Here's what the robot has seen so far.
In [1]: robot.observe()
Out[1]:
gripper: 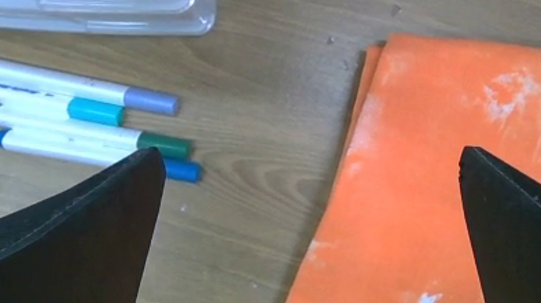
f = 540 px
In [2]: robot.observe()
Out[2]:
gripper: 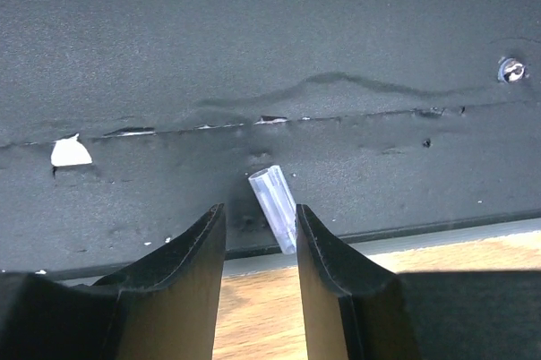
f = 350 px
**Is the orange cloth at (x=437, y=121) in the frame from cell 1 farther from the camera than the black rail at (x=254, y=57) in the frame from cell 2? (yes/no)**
yes

